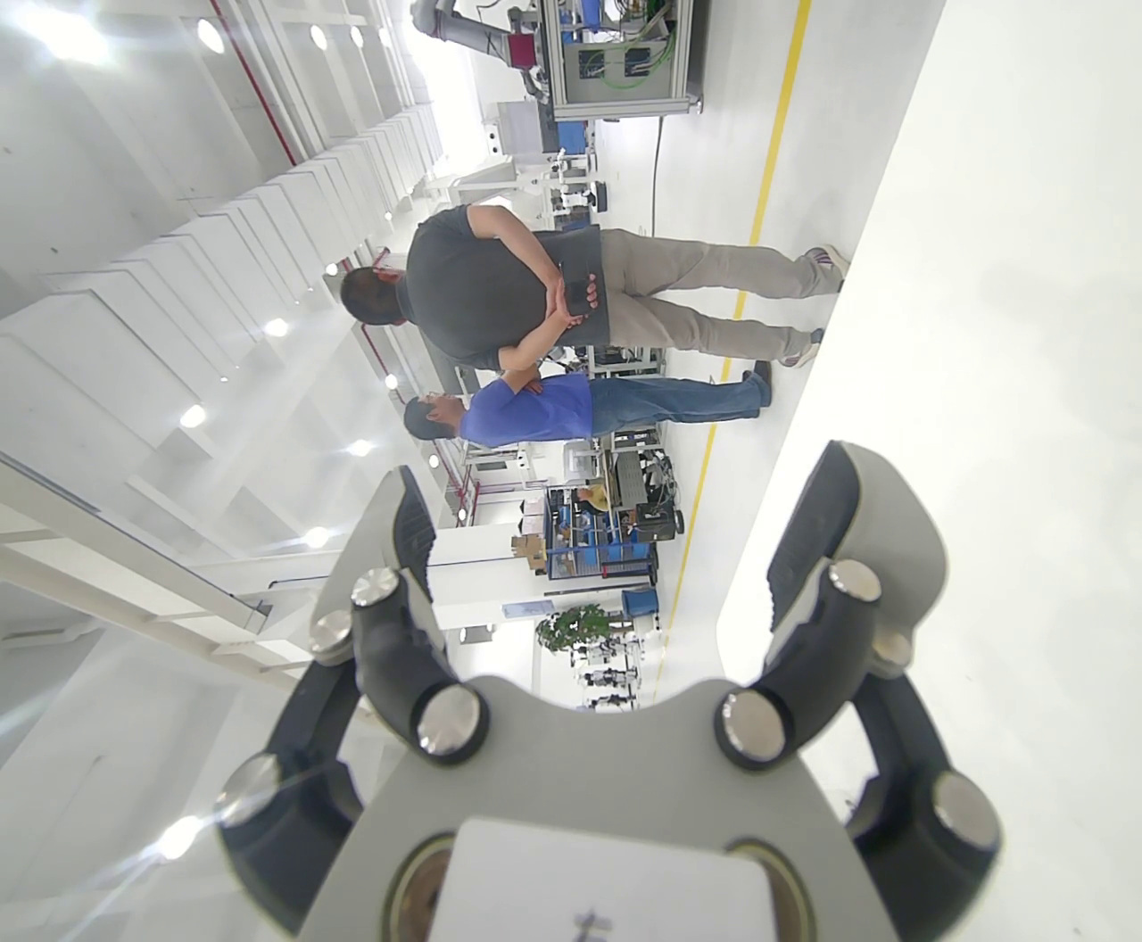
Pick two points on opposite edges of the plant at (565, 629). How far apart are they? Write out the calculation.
Real span ≈ 111.3 cm
Edges: (537, 638), (608, 616)
Span in the image = √((608 - 537)² + (638 - 616)²) = 74 px
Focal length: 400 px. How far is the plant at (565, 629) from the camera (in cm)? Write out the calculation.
Distance from the camera = focal length · real span / span in the image = 400 · 111.3 / 74 = 601.6 cm
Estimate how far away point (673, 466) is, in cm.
439.7
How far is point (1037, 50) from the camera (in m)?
0.221
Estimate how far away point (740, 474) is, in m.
2.461
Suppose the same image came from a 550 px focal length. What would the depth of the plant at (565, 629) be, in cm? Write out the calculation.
Distance from the camera = focal length · real span / span in the image = 550 · 111.3 / 74 = 827.2 cm
